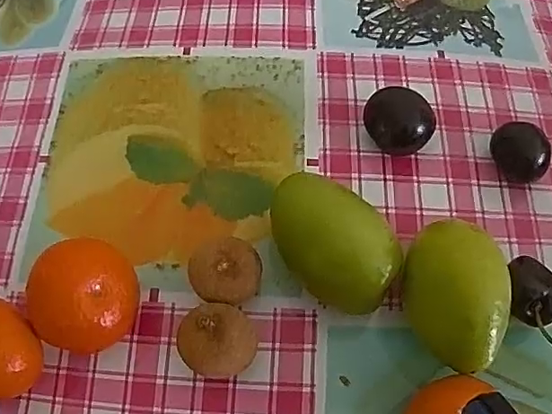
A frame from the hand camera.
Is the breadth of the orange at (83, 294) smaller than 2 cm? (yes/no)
No.
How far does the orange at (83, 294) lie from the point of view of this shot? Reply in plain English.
Maybe 17.2 cm.
